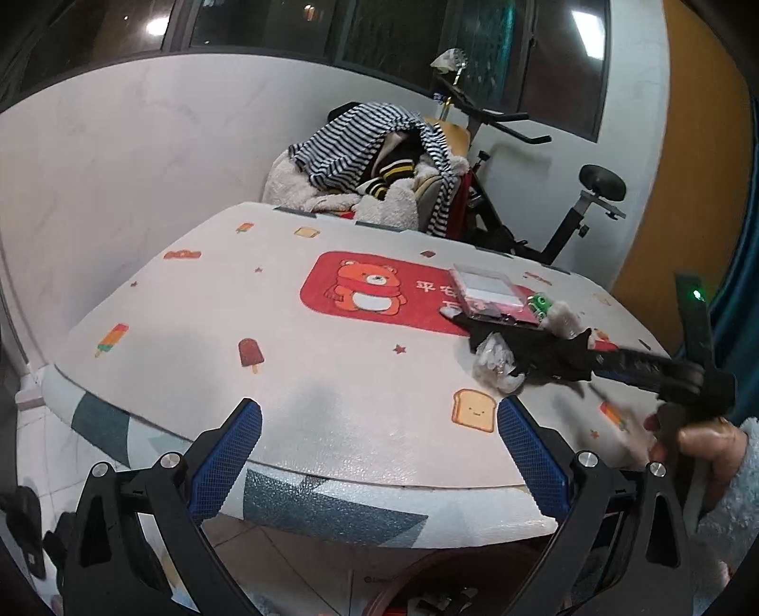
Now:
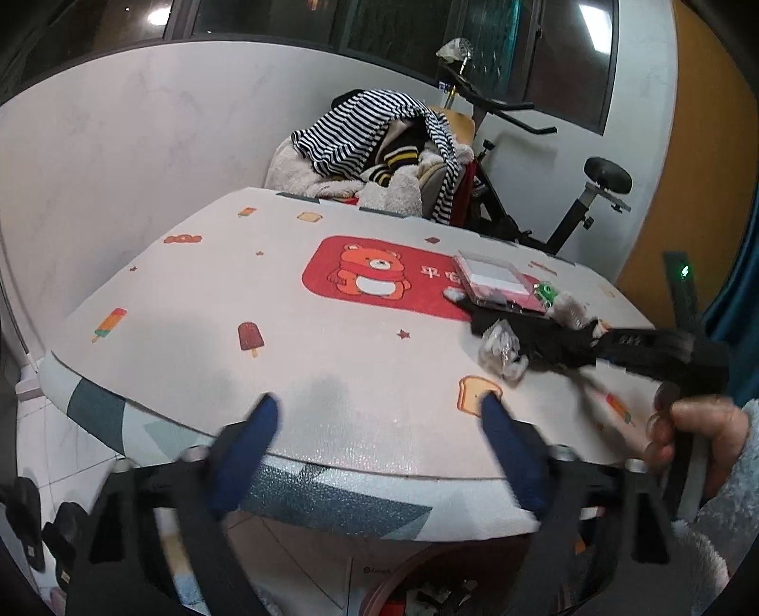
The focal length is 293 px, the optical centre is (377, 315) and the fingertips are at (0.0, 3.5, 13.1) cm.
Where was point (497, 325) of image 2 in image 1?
[491, 339]
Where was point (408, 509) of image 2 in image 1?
[405, 518]
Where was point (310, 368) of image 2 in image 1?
[307, 383]
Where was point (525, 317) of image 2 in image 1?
[519, 329]
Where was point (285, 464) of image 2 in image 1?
[286, 476]
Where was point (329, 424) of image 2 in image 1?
[328, 437]
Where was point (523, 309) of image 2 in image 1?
[517, 321]
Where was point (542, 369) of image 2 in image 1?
[539, 382]
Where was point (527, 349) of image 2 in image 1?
[522, 362]
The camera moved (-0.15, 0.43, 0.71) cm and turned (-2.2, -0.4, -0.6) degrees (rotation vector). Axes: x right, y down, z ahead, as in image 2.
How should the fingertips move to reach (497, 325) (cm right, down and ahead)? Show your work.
Match in image 1: (491, 339)
Lens distortion: small
Without the rotation = (491, 339) rotated by (2.2, 0.4, 0.6) degrees = (493, 329)
Shift in x = 493 − 497 = -4 px, too small to triangulate
Depth by eye ≈ 26.7 cm
Right of the camera ≈ 11.7 cm
Down from the camera ≈ 1.0 cm
From the fingertips = (right, down, depth) − fingertips = (11.7, 1.0, 26.7) − (0.0, 3.5, 13.1) = (11.7, -2.5, 13.6) cm
If I closed now, would that point be between the fingertips? no
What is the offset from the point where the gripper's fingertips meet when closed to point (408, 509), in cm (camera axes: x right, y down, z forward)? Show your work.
Match in image 1: (405, 518)
Lens distortion: too large to triangulate
Depth by eye ≈ 14.8 cm
Right of the camera ≈ 1.9 cm
Down from the camera ≈ 11.7 cm
From the fingertips = (right, down, depth) − fingertips = (1.9, 11.7, 14.8) − (0.0, 3.5, 13.1) = (1.9, 8.2, 1.7) cm
If I closed now, would that point be between the fingertips? no
